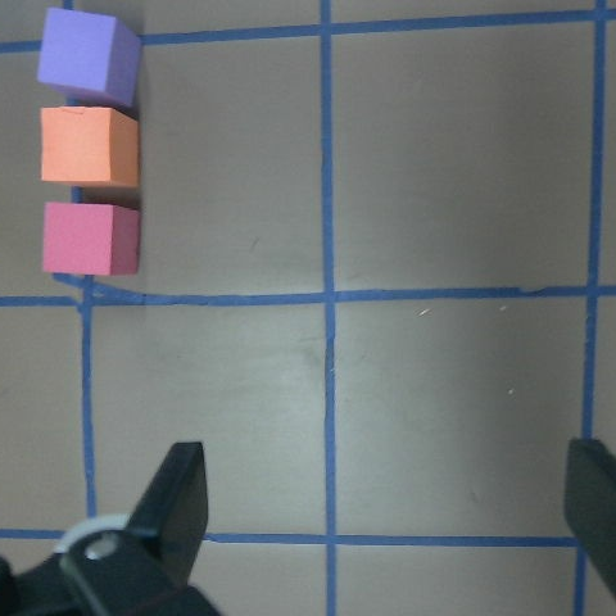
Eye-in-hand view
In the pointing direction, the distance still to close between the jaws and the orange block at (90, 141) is 36.5 centimetres.
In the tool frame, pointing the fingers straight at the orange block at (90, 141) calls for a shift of 23.0 centimetres left and 10.2 centimetres up.
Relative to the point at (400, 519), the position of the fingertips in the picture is higher.
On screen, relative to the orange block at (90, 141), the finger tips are lower.
